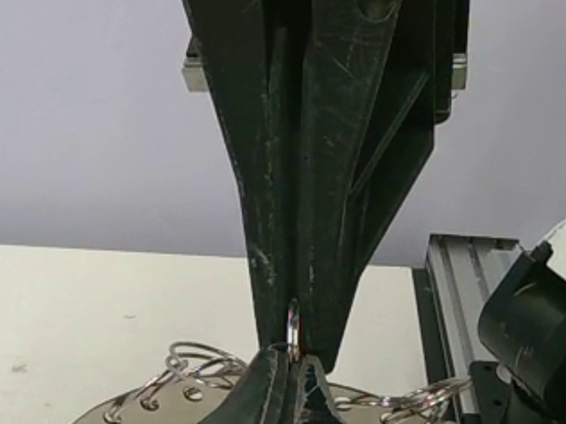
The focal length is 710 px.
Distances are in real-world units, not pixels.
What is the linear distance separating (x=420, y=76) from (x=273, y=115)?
0.042 metres

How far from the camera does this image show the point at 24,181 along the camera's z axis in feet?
2.389

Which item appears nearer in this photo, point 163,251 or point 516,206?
point 516,206

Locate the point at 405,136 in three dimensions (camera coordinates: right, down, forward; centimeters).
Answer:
(3.1, -1.9, 18.0)

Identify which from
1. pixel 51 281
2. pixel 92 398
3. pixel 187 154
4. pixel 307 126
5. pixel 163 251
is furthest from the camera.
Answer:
pixel 163 251

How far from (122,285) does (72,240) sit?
138 mm

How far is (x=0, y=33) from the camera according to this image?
0.662m

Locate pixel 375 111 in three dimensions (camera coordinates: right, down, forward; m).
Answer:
(0.021, -0.022, 0.160)

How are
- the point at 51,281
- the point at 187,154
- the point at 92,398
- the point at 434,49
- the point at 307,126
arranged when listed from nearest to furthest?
the point at 307,126 < the point at 434,49 < the point at 92,398 < the point at 51,281 < the point at 187,154

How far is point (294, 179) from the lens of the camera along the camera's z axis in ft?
0.508

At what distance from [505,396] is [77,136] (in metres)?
0.463

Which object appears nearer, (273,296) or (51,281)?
(273,296)

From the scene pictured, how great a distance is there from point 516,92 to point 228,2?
558 mm

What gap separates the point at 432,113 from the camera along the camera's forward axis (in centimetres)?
18.0

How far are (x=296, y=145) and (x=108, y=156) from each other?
0.582 meters

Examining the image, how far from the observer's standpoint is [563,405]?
15.13 inches

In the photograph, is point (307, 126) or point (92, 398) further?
point (92, 398)

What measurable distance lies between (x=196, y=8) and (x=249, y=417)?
0.280 ft

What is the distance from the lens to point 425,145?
0.183 meters

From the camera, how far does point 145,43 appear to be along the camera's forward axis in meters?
0.657

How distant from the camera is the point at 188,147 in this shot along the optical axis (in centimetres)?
70.0

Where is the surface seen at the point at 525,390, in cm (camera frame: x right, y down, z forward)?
(14.2, 10.4, 39.6)

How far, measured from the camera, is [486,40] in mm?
632
